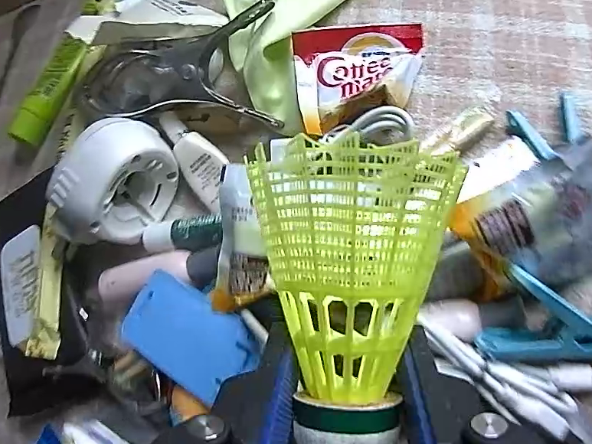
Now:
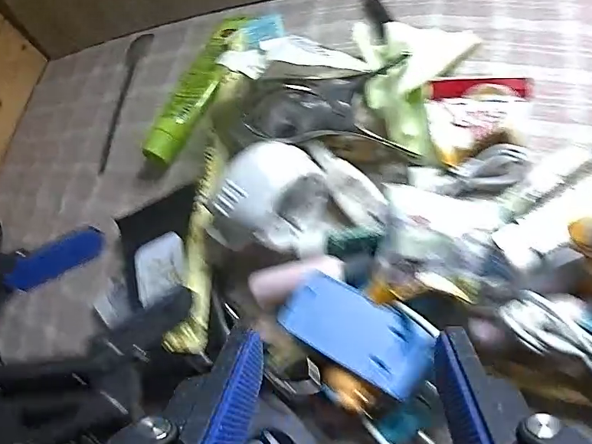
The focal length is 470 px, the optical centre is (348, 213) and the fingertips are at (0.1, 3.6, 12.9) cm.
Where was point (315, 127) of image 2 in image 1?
[165, 96]
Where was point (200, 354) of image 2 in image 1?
[54, 361]
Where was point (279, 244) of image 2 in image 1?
[123, 236]
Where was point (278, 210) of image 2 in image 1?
[116, 196]
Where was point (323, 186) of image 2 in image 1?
[172, 166]
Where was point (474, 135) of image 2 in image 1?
[346, 95]
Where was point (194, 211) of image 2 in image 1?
[47, 200]
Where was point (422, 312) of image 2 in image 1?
[267, 323]
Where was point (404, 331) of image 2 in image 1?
[249, 346]
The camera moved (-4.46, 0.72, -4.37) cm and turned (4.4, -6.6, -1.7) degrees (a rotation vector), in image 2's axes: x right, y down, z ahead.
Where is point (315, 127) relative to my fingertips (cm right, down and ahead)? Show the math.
Match in image 1: (165, 96)
Lens distortion: too large to triangulate
Depth by eye ≈ 27.4 cm
Right of the camera = (x − centre x) × depth ÷ focal length = (315 − 348) × 27.4 ÷ 470 = -1.9 cm
Down from the camera = (y − centre y) × depth ÷ focal length = (127 − 213) × 27.4 ÷ 470 = -5.0 cm
Offset = (right, down, depth) − fingertips = (-1.9, -5.0, 27.4) − (0.1, 3.6, 12.9) = (-2.0, -8.6, 14.5) cm
Would the fingertips close on that exact spot? no
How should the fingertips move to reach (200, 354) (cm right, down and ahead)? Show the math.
Match in image 1: (54, 361)
Lens distortion: too large to triangulate
Depth by eye ≈ 25.1 cm
Right of the camera ≈ -8.5 cm
Down from the camera ≈ 8.1 cm
Offset = (right, down, depth) − fingertips = (-8.5, 8.1, 25.1) − (0.1, 3.6, 12.9) = (-8.6, 4.5, 12.2) cm
Would the fingertips close on that exact spot? no
